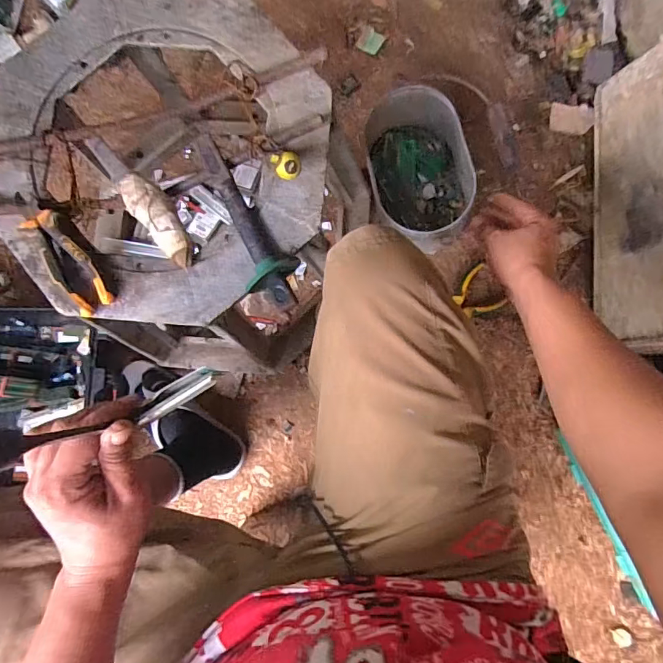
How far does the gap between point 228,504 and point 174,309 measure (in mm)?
474

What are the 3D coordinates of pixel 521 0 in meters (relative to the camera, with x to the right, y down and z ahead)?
(0.381, -0.663, 0.926)

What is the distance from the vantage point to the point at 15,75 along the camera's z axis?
0.532 metres

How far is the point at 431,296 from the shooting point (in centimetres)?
38.2

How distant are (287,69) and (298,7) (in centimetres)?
54.5

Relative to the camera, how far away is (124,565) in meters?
0.322

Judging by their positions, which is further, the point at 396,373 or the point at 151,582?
the point at 151,582

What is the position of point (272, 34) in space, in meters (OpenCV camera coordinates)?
(-0.067, -0.338, 0.526)

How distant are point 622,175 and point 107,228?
0.920 metres

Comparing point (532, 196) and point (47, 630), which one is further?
point (532, 196)

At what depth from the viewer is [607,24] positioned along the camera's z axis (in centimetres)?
94.2

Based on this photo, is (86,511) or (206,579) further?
(206,579)

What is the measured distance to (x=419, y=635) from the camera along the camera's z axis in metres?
0.288

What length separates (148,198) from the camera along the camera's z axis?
1.659 ft

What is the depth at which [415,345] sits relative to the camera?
1.218 ft

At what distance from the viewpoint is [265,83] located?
519 mm

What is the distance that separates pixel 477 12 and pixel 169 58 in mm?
607

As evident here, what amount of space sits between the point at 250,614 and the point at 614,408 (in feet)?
0.995

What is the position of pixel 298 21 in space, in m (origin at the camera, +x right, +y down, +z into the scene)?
(-0.066, -0.615, 0.914)

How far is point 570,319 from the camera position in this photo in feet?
1.259

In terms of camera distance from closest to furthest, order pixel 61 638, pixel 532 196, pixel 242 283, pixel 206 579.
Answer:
pixel 61 638
pixel 206 579
pixel 242 283
pixel 532 196

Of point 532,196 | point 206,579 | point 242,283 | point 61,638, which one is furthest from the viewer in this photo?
point 532,196

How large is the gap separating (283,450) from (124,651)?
0.483 metres
